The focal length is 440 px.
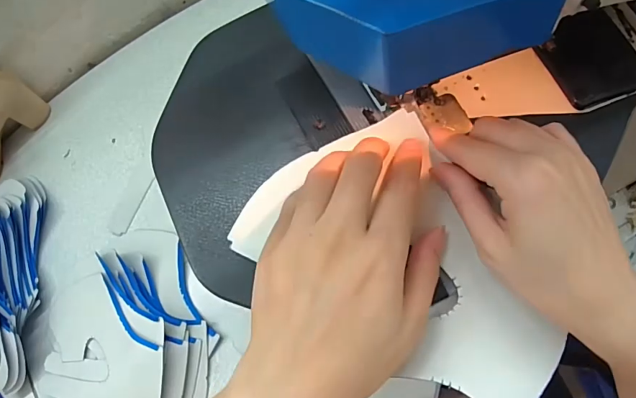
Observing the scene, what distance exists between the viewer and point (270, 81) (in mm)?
275

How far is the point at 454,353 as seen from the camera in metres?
0.211

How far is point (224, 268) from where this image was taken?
0.246 m

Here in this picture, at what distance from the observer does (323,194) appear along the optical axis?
20.2cm

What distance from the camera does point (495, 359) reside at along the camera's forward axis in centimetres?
20.6

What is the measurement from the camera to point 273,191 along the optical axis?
24.4 centimetres

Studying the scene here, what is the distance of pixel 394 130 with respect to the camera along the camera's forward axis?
0.800 ft

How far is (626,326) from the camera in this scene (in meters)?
0.170

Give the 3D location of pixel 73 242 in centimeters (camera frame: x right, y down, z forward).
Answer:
(-29.4, 3.8, 47.6)

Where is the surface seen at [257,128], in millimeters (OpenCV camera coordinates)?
(-36, -44, 268)

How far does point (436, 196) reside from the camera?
23.5 centimetres

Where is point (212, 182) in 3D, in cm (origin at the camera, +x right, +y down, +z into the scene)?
(-6.3, -1.1, 26.2)
